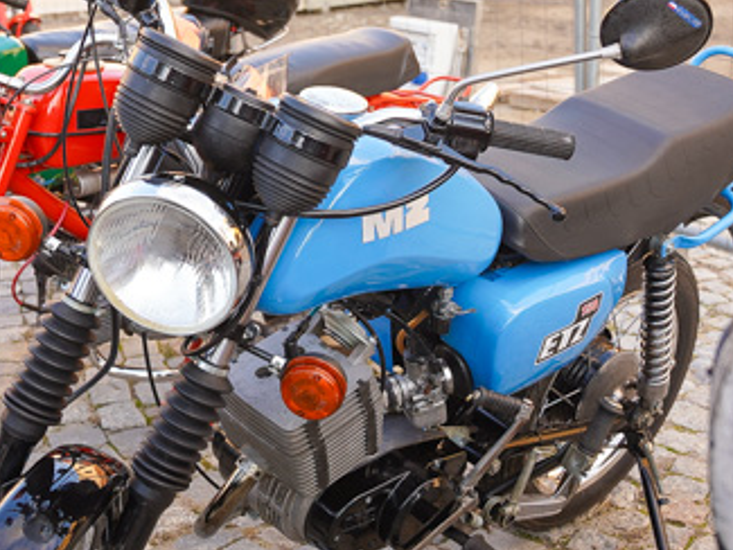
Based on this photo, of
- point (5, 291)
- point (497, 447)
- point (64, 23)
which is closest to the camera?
point (497, 447)

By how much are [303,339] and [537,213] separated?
585mm

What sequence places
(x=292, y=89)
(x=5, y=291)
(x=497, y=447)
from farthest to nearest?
1. (x=5, y=291)
2. (x=292, y=89)
3. (x=497, y=447)

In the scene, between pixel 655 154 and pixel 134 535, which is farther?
pixel 655 154

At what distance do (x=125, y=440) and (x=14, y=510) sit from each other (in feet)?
5.54

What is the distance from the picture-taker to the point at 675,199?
9.49ft

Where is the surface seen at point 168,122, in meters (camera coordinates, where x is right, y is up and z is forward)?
(-0.30, 0.23, 1.99)

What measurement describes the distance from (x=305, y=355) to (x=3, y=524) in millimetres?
561

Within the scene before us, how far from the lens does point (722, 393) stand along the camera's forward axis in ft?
4.56

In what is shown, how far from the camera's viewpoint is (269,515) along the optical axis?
2600 mm

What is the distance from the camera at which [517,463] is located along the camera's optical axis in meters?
2.91

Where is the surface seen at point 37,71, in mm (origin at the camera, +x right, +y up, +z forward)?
(-829, 514, 3317)

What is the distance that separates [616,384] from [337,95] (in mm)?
1100

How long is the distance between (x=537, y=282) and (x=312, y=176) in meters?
0.82

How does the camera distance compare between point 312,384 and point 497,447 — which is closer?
point 312,384

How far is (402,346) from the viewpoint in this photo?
2.60 metres

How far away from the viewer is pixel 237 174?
206 centimetres

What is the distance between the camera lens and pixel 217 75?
2.01 m

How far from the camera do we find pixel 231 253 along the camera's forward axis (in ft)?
6.31

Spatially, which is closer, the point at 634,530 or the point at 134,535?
the point at 134,535

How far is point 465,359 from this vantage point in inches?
103

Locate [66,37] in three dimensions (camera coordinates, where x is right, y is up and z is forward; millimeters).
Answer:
(-1044, 828, 4583)

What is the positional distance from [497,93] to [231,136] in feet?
18.8
